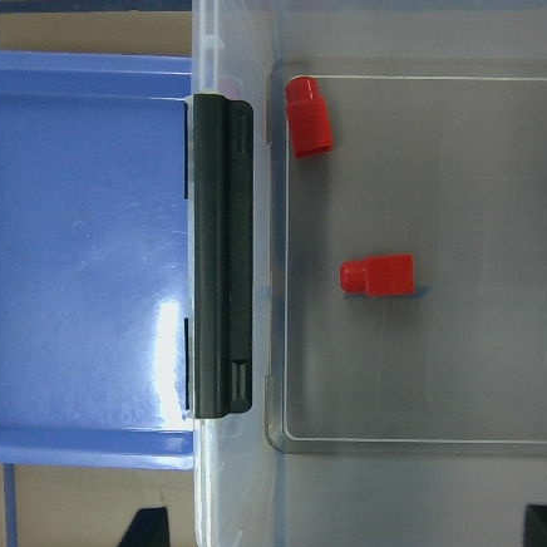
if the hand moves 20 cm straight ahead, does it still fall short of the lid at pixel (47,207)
Yep
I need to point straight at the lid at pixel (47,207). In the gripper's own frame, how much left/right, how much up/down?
It's 23.2 cm left and 10.3 cm up.
